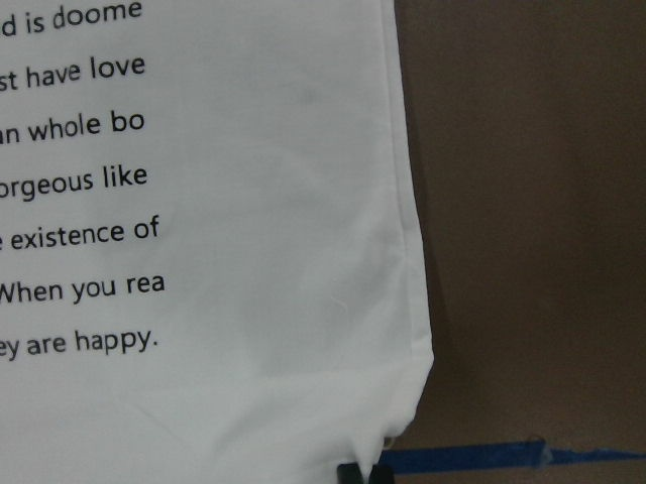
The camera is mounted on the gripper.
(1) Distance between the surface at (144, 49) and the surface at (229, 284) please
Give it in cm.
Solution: Close to 10.2 centimetres.
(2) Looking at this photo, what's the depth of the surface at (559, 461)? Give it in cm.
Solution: Estimated at 18.5 centimetres.
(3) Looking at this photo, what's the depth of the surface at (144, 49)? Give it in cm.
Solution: Looks like 19.0 centimetres.
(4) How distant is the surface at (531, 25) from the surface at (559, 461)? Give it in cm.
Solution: It's about 17.1 centimetres.
